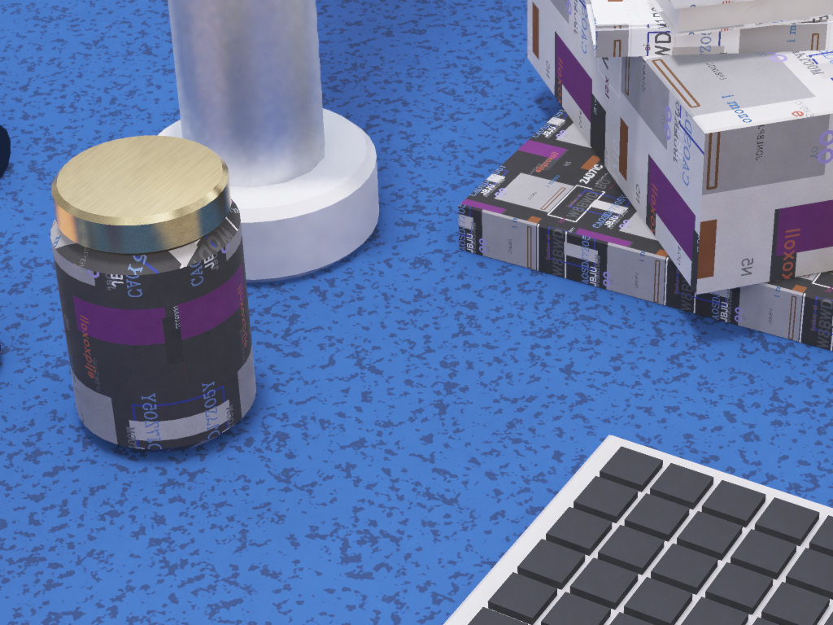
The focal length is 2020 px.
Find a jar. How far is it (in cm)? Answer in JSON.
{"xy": [153, 292], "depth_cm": 68.7}
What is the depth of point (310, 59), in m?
0.808
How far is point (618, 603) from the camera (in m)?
0.634
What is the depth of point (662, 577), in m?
0.642
